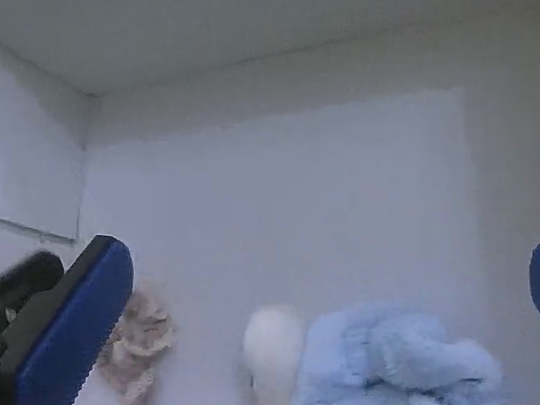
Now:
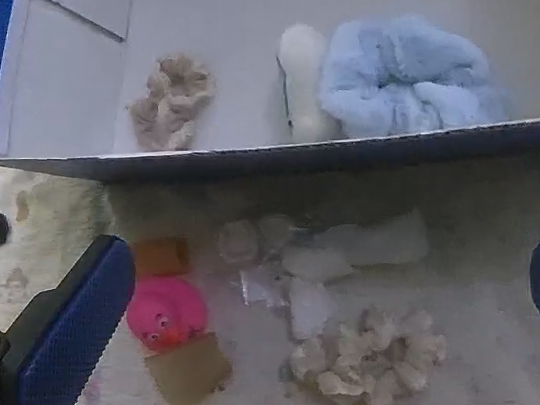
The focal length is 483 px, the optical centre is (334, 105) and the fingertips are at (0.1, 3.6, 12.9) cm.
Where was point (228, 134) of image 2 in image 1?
[194, 386]
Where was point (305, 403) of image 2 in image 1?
out of view
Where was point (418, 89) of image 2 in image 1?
out of view
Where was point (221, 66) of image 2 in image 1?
[185, 306]
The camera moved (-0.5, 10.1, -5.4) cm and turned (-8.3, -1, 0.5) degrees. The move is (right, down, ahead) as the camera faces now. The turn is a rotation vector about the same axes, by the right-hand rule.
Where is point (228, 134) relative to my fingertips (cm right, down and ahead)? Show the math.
Match in image 1: (194, 386)
Lens distortion: too large to triangulate
Estimated depth ≈ 29.1 cm
Right of the camera = (x - centre x) × depth / focal length = (228 - 334) × 29.1 / 483 = -6.4 cm
Down from the camera = (y - centre y) × depth / focal length = (134 - 105) × 29.1 / 483 = 1.7 cm
Offset = (right, down, depth) - fingertips = (-6.4, 1.7, 29.1) - (0.1, 3.6, 12.9) = (-6.5, -1.9, 16.2) cm
If I closed now, would that point be between the fingertips? no
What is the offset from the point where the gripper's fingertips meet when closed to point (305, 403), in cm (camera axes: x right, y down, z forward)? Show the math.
Match in image 1: out of view, so can't triangulate
Estimated depth ≈ 20.1 cm
Right of the camera ≈ -1.4 cm
Down from the camera ≈ 14.4 cm
Offset = (right, down, depth) - fingertips = (-1.4, 14.4, 20.1) - (0.1, 3.6, 12.9) = (-1.5, 10.8, 7.2) cm
If I closed now, would that point be between the fingertips? no
